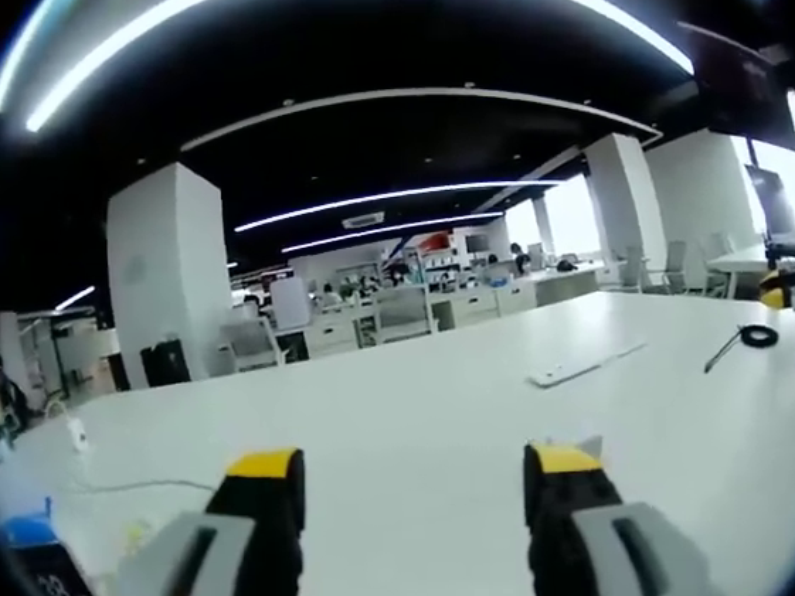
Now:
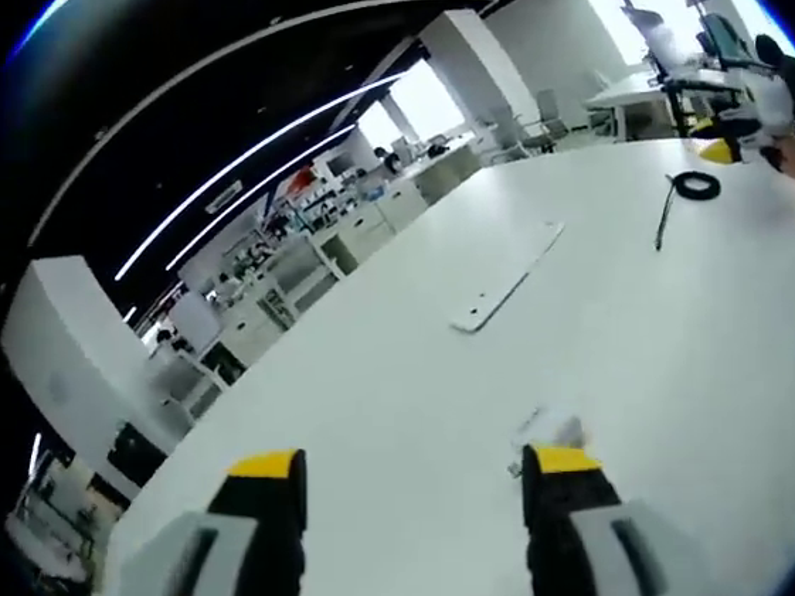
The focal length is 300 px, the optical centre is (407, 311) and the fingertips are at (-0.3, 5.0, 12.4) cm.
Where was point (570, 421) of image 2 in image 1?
[592, 438]
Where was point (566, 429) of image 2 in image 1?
[585, 443]
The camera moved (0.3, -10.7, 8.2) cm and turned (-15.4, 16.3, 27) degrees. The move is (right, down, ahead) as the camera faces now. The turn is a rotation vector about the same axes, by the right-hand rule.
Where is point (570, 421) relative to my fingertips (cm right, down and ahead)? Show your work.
Same point in image 1: (592, 438)
Lens distortion: too large to triangulate
Estimated depth ≈ 18.6 cm
Right of the camera ≈ 12.0 cm
Down from the camera ≈ 8.1 cm
Offset = (right, down, depth) - fingertips = (12.0, 8.1, 18.6) - (-0.3, 5.0, 12.4) = (12.3, 3.1, 6.2) cm
Would the fingertips close on that exact spot? no
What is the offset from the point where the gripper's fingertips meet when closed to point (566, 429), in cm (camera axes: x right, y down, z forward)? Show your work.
Same point in image 1: (585, 443)
Lens distortion: too large to triangulate
Estimated depth ≈ 18.6 cm
Right of the camera ≈ 11.8 cm
Down from the camera ≈ 8.7 cm
Offset = (right, down, depth) - fingertips = (11.8, 8.7, 18.6) - (-0.3, 5.0, 12.4) = (12.1, 3.7, 6.2) cm
Would the fingertips close on that exact spot? no
